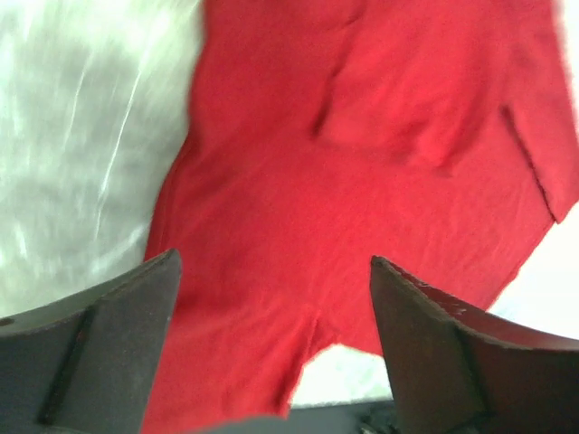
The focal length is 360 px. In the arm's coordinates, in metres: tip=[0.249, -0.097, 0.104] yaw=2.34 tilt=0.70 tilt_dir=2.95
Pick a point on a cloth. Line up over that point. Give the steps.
Cloth: at (401, 131)
Where the gripper would land: (196, 189)
Offset right in the picture ≈ 0.172 m
Offset up in the picture ≈ 0.011 m
Picture right, in the arm's axes = (cos(yaw), sin(yaw)) = (cos(2.34), sin(2.34)) = (-0.696, 0.718)
Picture up, in the arm's axes = (-sin(yaw), cos(yaw)) = (-0.718, -0.696)
Move = offset right × picture right + offset up × picture up = 0.172 × (-0.696, 0.718) + 0.011 × (-0.718, -0.696) = (-0.128, 0.116) m
Target = tip + move = (0.249, -0.097) + (-0.128, 0.116) = (0.121, 0.019) m
Length of the move = √((-0.128)² + 0.116²) = 0.173 m
Lined up before the move (within 0.02 m)? 0.173 ≥ 0.02, so no
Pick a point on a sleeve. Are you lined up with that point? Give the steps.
Sleeve: at (539, 101)
Where the gripper would land: (196, 189)
Offset right in the picture ≈ 0.387 m
Offset up in the picture ≈ 0.016 m
Picture right, in the arm's axes = (cos(yaw), sin(yaw)) = (cos(2.34), sin(2.34)) = (-0.696, 0.718)
Picture up, in the arm's axes = (-sin(yaw), cos(yaw)) = (-0.718, -0.696)
Move = offset right × picture right + offset up × picture up = 0.387 × (-0.696, 0.718) + 0.016 × (-0.718, -0.696) = (-0.281, 0.267) m
Target = tip + move = (0.249, -0.097) + (-0.281, 0.267) = (-0.032, 0.170) m
Length of the move = √((-0.281)² + 0.267²) = 0.388 m
Lined up (within 0.02 m)? 0.388 ≥ 0.02, so no
